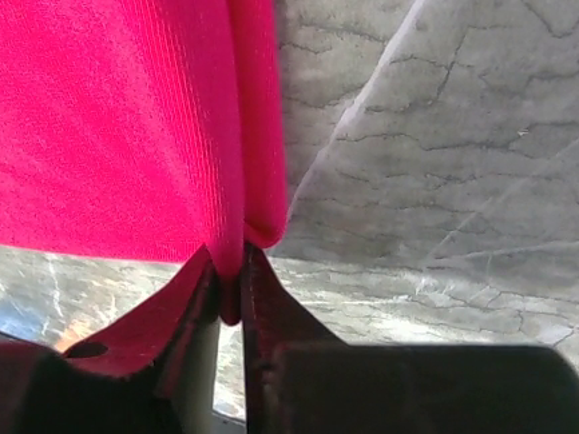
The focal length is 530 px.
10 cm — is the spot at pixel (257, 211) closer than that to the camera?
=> No.
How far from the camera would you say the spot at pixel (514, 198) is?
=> 11 cm.
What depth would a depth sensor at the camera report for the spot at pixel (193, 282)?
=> 11 cm.
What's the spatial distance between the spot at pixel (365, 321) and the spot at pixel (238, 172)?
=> 8 cm.
